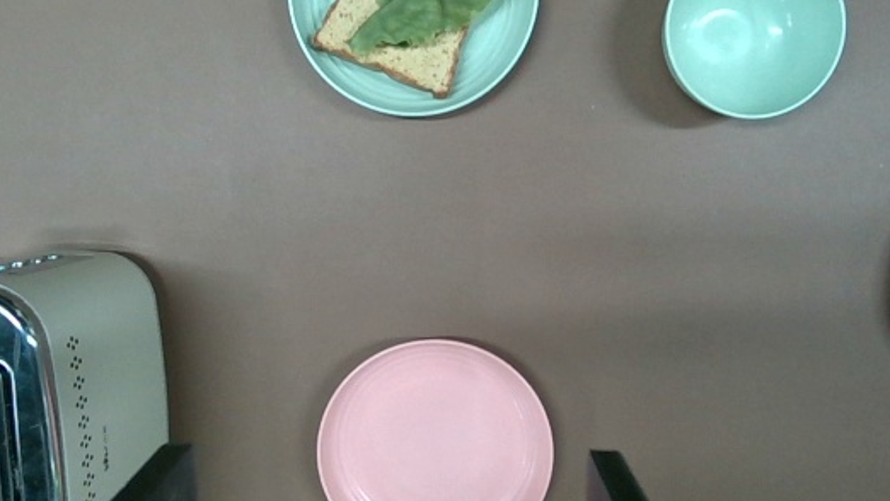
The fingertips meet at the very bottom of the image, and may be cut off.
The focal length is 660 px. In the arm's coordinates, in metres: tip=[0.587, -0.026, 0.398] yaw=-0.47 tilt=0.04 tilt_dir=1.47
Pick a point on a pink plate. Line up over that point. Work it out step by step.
Pink plate: at (433, 452)
Where the gripper would land: (431, 285)
Error right in the picture ≈ -0.001 m
Error up in the picture ≈ -0.145 m
Picture right, in the arm's axes = (cos(yaw), sin(yaw)) = (cos(-0.47), sin(-0.47)) = (0.892, -0.453)
Picture up, in the arm's axes = (-sin(yaw), cos(yaw)) = (0.453, 0.892)
Move = error right × picture right + error up × picture up = -0.001 × (0.892, -0.453) + (-0.145) × (0.453, 0.892) = (-0.067, -0.129) m
New position = tip + move = (0.587, -0.026) + (-0.067, -0.129) = (0.520, -0.155) m
Distance to move = √((-0.067)² + (-0.129)²) = 0.145 m
Already lined up (within 0.02 m)? 0.145 ≥ 0.02, so no
